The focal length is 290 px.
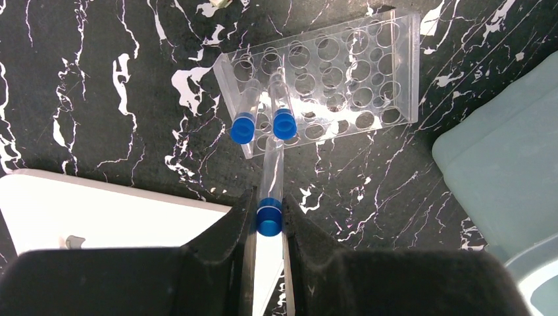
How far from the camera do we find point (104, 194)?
275 millimetres

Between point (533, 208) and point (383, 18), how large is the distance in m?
0.148

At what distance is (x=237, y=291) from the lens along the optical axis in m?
0.061

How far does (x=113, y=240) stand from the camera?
32.1 centimetres

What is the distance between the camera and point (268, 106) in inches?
7.52

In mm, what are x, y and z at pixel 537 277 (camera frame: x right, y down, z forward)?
(122, 54, 131)

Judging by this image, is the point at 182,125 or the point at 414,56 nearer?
the point at 414,56

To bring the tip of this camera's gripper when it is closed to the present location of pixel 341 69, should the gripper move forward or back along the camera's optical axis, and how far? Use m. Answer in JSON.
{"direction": "forward", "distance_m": 0.065}

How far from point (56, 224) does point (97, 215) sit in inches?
2.07

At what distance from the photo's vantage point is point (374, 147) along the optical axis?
0.856 ft

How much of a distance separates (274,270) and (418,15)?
29.2 centimetres

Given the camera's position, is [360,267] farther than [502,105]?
No

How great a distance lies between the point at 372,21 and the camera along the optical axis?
7.86 inches

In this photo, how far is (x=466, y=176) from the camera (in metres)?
0.203

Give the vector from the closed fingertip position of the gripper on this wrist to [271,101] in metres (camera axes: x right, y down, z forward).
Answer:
(0.001, -0.057, 0.040)

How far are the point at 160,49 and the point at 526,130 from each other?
0.261 metres

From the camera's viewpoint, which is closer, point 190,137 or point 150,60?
point 150,60

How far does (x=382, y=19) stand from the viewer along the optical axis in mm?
199

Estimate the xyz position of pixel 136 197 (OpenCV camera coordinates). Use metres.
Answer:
(-0.131, 0.035, 0.271)

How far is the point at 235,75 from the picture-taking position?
0.212 m

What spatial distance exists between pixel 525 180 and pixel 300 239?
0.163 meters

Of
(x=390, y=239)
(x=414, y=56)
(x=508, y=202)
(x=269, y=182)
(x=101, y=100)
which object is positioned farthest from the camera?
(x=390, y=239)

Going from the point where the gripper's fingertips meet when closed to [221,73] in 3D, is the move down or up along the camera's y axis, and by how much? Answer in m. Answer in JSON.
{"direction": "up", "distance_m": 0.083}

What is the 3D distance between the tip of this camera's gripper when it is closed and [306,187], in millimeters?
141

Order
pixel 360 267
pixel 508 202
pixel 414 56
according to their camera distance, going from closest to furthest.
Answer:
pixel 360 267, pixel 508 202, pixel 414 56

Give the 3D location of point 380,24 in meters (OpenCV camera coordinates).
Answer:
(0.076, -0.096, 0.200)

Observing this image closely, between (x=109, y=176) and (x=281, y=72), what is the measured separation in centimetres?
19.7
